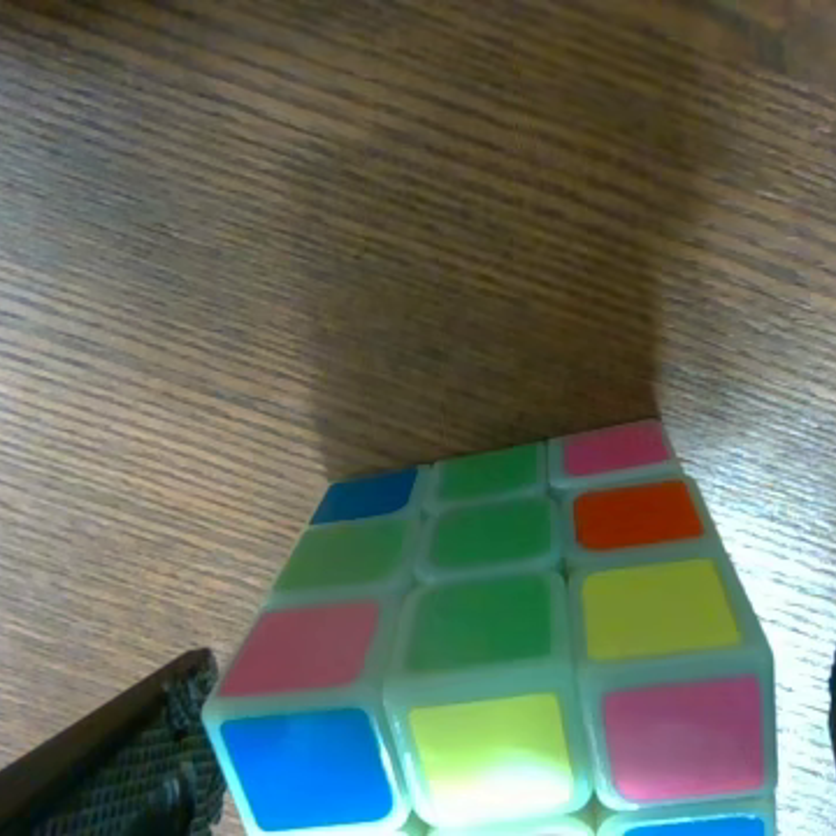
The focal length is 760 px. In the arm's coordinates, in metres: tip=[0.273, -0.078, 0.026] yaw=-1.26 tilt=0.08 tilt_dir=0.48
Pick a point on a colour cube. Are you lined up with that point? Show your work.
Colour cube: at (500, 665)
Where the gripper would land: (504, 691)
Gap right in the picture ~ 0.000 m
Gap up in the picture ~ 0.018 m
Picture right, in the arm's axes = (cos(yaw), sin(yaw)) = (cos(-1.26), sin(-1.26)) = (0.306, -0.952)
Picture up, in the arm's axes = (-sin(yaw), cos(yaw)) = (0.952, 0.306)
Move = gap right * picture right + gap up * picture up = 0.000 * (0.306, -0.952) + 0.018 * (0.952, 0.306) = (0.017, 0.006) m
New position = tip + move = (0.273, -0.078) + (0.017, 0.006) = (0.290, -0.072) m
Distance to move = sqrt(0.017**2 + 0.006**2) = 0.018 m
Lined up (within 0.02 m)? 0.018 < 0.02, so yes
